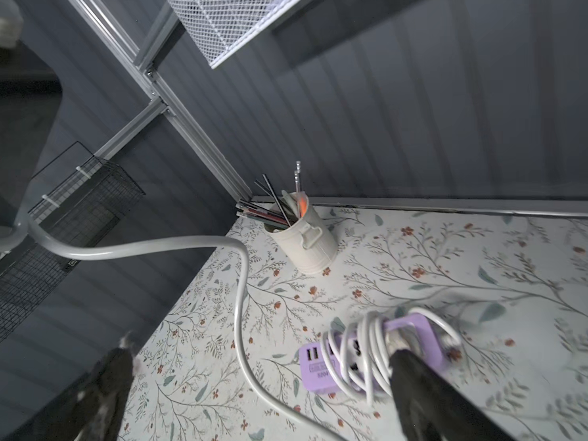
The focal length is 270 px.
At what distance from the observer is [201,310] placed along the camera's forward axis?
61.0 centimetres

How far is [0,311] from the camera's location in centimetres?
47.8

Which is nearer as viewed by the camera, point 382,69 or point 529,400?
point 529,400

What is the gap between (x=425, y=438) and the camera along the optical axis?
0.086 meters

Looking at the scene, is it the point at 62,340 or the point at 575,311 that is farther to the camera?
the point at 62,340

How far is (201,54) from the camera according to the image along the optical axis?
0.526 meters

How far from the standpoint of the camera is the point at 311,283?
0.488 m

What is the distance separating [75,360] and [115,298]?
154mm

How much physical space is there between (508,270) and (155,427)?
58.9 centimetres

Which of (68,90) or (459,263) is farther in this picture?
(68,90)

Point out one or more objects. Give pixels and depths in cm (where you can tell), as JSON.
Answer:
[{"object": "pen cup", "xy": [306, 242], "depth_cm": 45.0}, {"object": "purple strip", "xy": [322, 365], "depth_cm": 33.2}, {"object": "cord", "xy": [141, 246]}]

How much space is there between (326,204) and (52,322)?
685 mm

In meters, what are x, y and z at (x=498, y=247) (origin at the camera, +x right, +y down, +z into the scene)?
(0.251, 0.031, 0.367)

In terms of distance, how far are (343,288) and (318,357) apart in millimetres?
128

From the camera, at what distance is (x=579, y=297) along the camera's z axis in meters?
0.299

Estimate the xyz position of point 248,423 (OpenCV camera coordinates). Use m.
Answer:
(-0.067, 0.270, 0.384)

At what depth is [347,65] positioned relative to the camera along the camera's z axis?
38.7 centimetres

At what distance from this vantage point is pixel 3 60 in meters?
0.086
